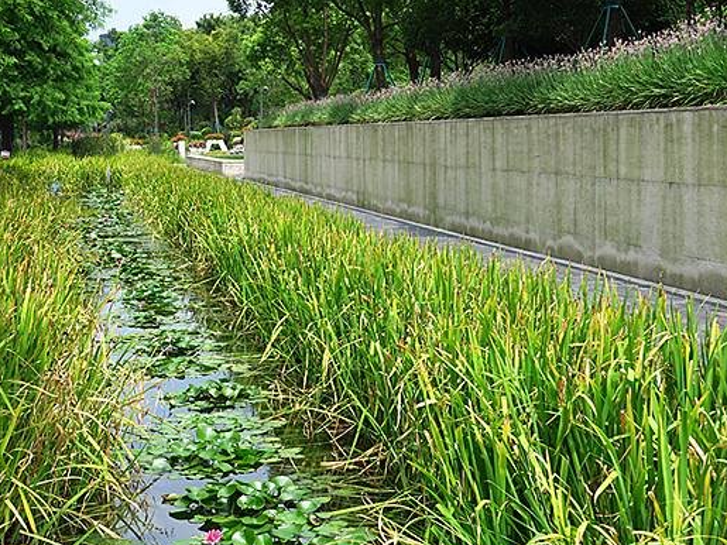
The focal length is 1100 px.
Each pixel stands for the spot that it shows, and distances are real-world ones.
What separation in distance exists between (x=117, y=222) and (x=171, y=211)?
3434 millimetres

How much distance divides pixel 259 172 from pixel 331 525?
1380 inches

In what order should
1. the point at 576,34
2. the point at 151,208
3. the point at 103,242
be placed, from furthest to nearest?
the point at 576,34 → the point at 151,208 → the point at 103,242

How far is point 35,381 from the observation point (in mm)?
5239

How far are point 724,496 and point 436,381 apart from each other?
1.87 m

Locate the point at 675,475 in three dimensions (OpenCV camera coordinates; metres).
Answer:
(0.96, 0.63, 3.37)

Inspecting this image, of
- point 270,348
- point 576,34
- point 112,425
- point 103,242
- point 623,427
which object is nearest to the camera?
point 623,427

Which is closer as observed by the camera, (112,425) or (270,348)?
(112,425)

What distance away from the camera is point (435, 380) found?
5.14 metres

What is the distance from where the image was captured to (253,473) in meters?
5.97

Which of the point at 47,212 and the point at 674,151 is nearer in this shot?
the point at 674,151

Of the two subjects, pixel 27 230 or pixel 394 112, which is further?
pixel 394 112

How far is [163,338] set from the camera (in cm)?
933

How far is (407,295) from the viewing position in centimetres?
657

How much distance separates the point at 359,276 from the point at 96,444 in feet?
9.07

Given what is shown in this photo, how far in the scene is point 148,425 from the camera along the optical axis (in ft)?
22.1

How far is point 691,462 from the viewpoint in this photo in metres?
3.43

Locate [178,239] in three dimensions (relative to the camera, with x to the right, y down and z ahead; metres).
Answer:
(-2.67, -0.48, 15.93)

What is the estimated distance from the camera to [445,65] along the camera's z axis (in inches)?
1761

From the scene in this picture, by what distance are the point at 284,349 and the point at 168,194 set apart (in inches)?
458

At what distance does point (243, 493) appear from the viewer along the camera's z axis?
5478 millimetres

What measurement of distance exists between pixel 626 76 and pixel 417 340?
28.3 ft

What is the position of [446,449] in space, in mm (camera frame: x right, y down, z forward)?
(353, 750, 4644)
